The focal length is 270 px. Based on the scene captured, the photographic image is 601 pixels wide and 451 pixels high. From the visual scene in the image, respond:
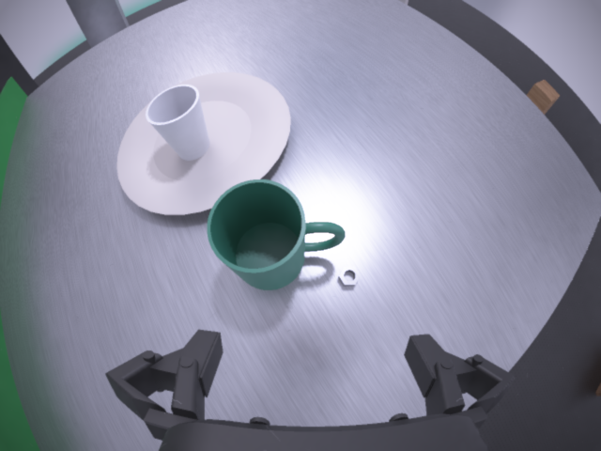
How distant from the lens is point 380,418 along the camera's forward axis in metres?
0.221

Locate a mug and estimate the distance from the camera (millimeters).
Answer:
[265, 233], 294 millimeters

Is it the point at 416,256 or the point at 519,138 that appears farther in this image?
the point at 519,138

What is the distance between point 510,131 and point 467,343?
38.7 cm

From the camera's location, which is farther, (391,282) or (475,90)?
(475,90)

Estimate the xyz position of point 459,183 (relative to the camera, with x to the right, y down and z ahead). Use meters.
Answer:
(0.220, -0.058, 0.323)

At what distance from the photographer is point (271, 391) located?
235 mm

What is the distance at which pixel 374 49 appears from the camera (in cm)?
44.0

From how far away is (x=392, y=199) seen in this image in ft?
1.028

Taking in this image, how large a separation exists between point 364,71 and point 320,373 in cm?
45.9

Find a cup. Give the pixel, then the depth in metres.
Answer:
[184, 128], 0.270 metres

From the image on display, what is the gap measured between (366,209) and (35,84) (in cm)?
180.0

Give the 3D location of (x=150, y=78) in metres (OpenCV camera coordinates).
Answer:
(-0.298, -0.292, 0.420)

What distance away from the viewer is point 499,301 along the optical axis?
26.2cm

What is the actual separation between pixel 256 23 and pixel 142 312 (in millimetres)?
607

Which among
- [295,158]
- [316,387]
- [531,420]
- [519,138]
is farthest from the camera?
[531,420]

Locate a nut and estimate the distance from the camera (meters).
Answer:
(353, 272), 0.275 meters

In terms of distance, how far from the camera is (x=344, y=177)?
0.325 meters

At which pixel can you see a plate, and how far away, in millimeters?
[229, 157], 333 millimeters

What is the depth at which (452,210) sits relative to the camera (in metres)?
0.308

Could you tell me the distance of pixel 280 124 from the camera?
336mm
